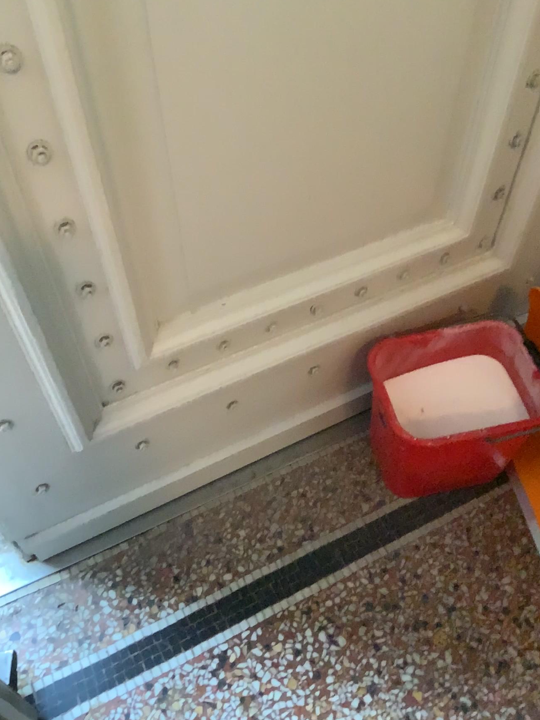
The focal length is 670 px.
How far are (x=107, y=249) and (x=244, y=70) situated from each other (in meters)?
0.27

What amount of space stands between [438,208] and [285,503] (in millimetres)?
636

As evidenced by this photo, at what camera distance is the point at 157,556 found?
1271mm

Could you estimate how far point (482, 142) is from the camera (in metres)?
1.02

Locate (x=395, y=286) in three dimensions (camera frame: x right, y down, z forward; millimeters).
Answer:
(226, -133, 1198)

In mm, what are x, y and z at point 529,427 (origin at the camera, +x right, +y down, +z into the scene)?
(443, 115, 1135)

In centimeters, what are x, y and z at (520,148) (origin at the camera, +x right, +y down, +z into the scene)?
(41, -35, 108)

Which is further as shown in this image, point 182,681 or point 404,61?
point 182,681

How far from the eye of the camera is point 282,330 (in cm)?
114

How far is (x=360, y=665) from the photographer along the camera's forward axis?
1146mm

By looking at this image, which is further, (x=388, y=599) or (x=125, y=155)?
(x=388, y=599)

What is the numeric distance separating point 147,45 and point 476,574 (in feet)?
3.41

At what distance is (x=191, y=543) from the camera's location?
1286 mm

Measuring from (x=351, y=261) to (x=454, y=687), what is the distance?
0.73m

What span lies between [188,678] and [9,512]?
413mm

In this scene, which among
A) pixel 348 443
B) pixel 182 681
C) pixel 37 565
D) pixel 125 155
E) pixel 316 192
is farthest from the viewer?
pixel 348 443

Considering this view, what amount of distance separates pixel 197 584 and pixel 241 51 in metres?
0.91

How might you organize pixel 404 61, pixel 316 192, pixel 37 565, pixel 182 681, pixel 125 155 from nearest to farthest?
pixel 125 155
pixel 404 61
pixel 316 192
pixel 182 681
pixel 37 565

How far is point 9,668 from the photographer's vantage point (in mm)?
1142

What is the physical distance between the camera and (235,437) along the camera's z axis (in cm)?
130

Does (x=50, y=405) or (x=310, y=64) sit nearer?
(x=310, y=64)

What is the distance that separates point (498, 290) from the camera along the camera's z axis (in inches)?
55.8

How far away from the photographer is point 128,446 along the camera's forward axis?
116 centimetres
